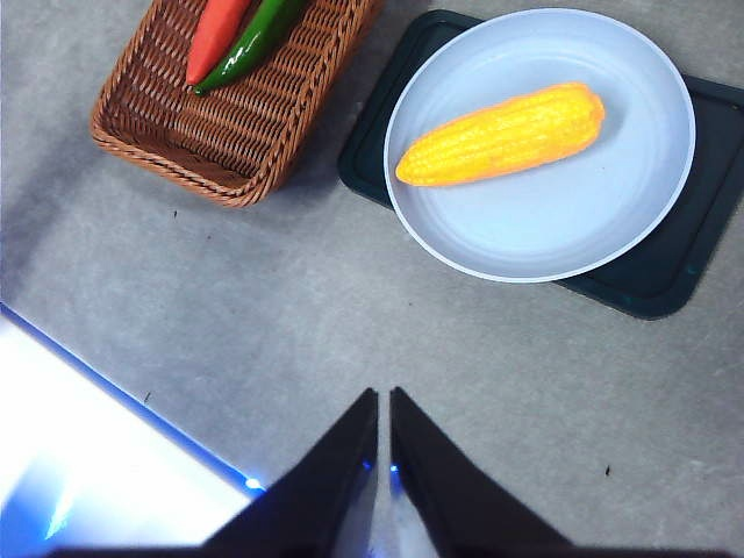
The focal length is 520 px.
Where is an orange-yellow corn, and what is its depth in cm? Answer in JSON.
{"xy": [502, 134], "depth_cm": 33.5}
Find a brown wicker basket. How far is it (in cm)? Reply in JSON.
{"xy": [226, 129], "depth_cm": 45.0}
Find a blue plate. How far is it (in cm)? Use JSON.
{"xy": [557, 221], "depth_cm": 35.3}
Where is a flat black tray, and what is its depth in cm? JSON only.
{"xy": [651, 280], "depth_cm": 33.0}
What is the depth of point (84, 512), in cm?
42.4
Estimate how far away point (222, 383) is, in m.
0.413
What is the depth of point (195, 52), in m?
0.445
